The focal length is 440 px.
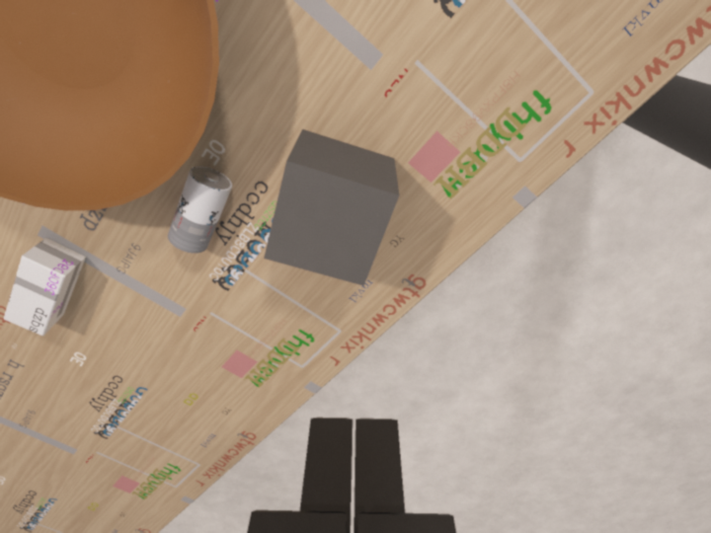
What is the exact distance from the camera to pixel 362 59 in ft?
0.805

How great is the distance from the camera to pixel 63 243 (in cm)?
31.4

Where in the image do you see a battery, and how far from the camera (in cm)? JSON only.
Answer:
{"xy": [198, 209], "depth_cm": 26.8}

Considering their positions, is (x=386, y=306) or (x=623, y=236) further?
(x=623, y=236)

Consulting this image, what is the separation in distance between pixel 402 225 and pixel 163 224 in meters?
0.163

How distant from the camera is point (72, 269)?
0.305m

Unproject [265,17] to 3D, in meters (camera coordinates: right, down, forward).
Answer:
(-0.048, -0.133, 0.236)

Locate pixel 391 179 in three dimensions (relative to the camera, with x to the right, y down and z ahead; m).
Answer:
(0.020, -0.047, 0.241)

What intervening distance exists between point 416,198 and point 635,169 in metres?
0.951

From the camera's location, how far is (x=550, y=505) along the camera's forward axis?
171.9cm

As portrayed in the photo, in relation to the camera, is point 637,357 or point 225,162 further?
point 637,357

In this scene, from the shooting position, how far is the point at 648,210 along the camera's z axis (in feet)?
3.475

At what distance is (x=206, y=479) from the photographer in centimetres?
46.0

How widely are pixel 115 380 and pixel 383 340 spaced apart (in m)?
0.965

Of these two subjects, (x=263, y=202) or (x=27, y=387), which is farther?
(x=27, y=387)

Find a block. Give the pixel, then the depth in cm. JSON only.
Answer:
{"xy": [332, 207], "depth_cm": 22.9}

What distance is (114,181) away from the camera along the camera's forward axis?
25.3 cm

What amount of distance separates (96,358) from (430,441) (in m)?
1.365

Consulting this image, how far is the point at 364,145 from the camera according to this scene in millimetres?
271

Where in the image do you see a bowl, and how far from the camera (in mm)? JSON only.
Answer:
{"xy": [102, 97], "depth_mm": 256}

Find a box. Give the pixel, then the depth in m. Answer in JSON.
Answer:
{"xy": [43, 285], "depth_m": 0.301}
